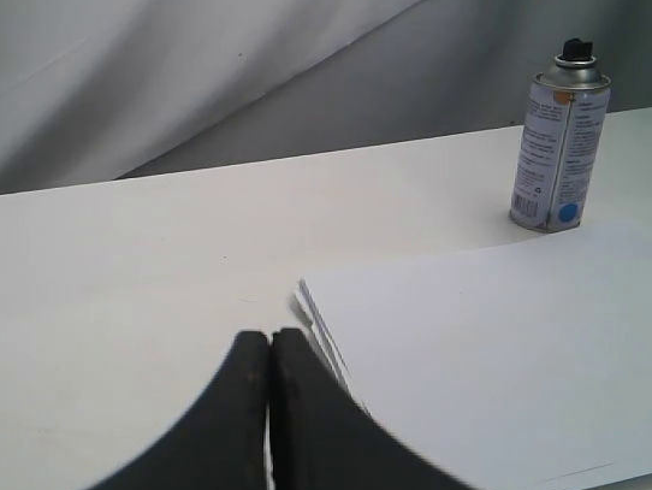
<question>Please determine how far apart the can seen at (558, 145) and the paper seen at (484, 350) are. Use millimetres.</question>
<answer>204</answer>
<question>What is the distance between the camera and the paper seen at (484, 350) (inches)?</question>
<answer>15.8</answer>
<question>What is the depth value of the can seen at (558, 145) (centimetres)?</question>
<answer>49.6</answer>
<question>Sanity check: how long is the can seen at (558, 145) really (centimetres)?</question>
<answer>16.4</answer>
